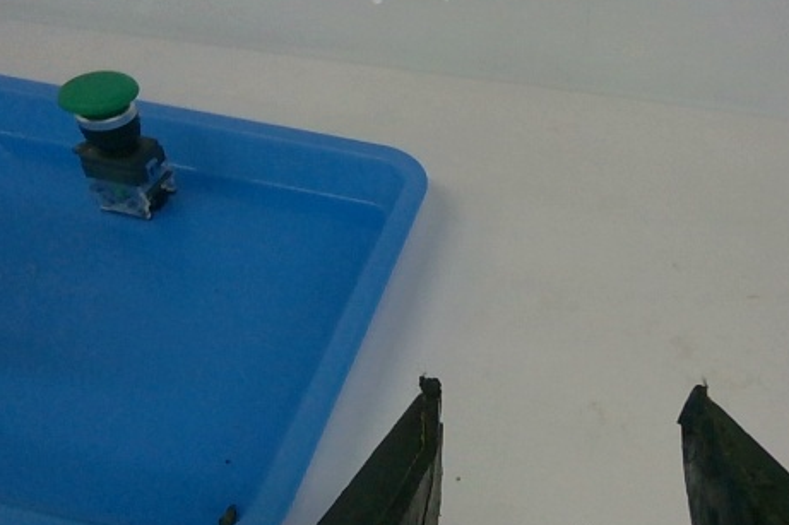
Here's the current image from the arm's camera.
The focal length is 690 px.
### Which side of the frame, right or left, holds the green-capped button near (96, 94)?
a. left
b. right
a

### Turned upside down by a half turn, would the image show the green-capped button near (96, 94) in its right half?
a. yes
b. no
a

